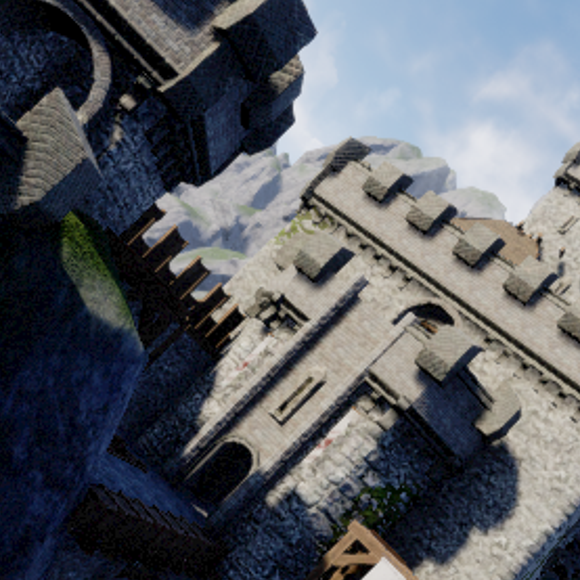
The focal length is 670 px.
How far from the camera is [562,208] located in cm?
4506

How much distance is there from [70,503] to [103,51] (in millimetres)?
10034

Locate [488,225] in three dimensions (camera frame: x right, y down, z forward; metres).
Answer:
(13.30, -4.11, 44.55)

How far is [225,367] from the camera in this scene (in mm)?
27857

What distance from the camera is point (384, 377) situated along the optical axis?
82.0 feet

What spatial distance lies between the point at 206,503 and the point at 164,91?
1841 centimetres

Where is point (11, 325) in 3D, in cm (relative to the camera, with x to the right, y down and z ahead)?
(-518, 76, 1315)

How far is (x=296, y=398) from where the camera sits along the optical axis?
85.2 feet

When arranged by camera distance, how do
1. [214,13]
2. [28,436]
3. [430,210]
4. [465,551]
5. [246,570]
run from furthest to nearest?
[430,210] > [465,551] > [246,570] > [214,13] > [28,436]

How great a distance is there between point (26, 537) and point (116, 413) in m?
3.41

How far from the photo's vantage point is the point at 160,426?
27.5 meters

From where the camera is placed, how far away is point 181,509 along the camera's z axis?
23.2 m

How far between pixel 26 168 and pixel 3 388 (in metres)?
4.03

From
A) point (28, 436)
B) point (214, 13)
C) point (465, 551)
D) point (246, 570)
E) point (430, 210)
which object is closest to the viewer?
point (28, 436)

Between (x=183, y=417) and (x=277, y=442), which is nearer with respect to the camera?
(x=277, y=442)

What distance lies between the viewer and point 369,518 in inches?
965

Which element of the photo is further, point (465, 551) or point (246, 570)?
point (465, 551)

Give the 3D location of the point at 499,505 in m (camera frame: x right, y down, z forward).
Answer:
(8.50, 8.75, 25.56)

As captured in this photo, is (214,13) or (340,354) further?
(340,354)

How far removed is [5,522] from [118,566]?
6187 millimetres

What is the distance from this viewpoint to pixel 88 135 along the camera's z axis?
15.7 meters

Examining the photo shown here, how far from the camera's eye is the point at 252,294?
34.0 meters

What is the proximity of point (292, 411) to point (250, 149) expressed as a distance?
1015 cm
